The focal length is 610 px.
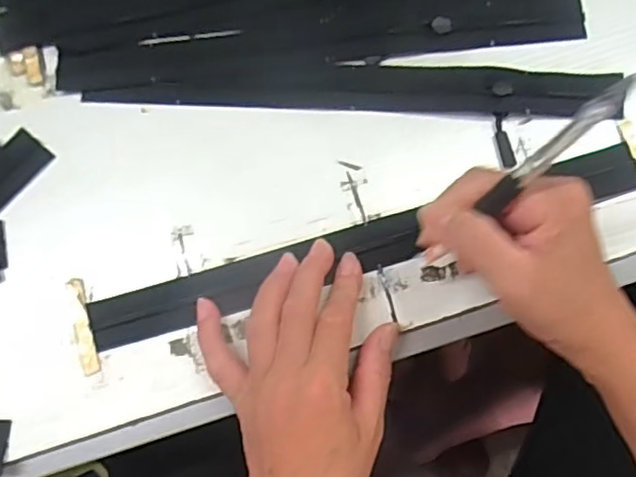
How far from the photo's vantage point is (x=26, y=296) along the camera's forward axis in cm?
38.0

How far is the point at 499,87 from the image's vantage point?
39.1 cm

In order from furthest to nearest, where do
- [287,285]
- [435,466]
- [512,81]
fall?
[435,466]
[512,81]
[287,285]

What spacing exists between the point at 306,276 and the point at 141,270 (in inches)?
4.15

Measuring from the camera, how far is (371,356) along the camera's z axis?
1.154 ft

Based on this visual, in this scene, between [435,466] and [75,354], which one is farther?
[435,466]

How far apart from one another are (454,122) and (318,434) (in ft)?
0.706

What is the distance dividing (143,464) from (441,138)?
32.3 centimetres

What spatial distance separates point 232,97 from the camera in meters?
0.405

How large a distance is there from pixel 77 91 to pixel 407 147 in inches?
8.67

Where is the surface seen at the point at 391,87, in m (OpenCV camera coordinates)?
(0.049, -0.101, 0.403)

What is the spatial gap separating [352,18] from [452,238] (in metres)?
0.185

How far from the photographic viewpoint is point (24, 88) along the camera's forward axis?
40.7 centimetres

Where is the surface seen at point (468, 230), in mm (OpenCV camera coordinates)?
(74, -4, 293)

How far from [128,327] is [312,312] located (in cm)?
11.9

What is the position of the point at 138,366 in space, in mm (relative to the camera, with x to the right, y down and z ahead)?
(-108, 77, 369)

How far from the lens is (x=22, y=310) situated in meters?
0.378

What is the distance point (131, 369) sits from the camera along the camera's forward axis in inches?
14.54

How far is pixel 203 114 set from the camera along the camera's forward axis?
0.403 metres

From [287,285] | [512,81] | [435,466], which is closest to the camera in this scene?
[287,285]

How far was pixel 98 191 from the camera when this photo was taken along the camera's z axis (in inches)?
15.49

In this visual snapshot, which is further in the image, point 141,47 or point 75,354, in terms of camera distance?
point 141,47

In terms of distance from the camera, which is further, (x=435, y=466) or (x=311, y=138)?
(x=435, y=466)
